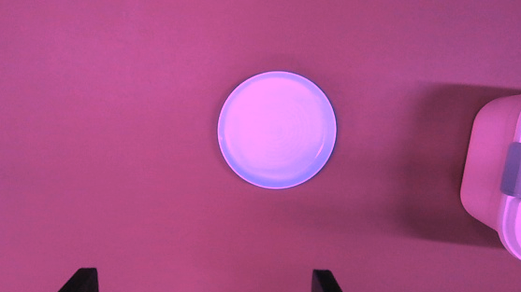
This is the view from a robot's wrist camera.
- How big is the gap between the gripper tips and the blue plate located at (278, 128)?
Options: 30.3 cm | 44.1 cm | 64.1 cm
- 44.1 cm
